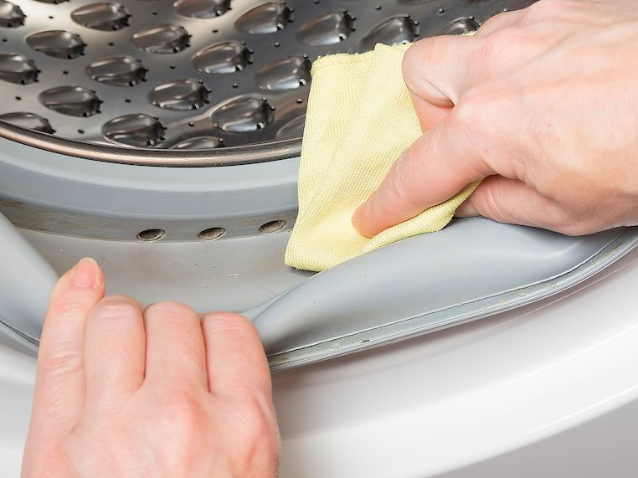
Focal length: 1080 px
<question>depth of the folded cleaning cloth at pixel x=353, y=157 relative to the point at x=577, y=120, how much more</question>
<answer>It's 74 millimeters deeper.</answer>
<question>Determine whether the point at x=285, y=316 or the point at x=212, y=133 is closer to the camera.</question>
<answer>The point at x=285, y=316 is closer to the camera.</answer>
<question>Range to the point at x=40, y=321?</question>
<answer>Around 362 millimeters.</answer>
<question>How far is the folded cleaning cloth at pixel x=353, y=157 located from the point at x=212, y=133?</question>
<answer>Around 129 millimeters.</answer>
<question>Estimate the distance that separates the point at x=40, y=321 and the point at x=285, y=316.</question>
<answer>About 82 millimeters.</answer>
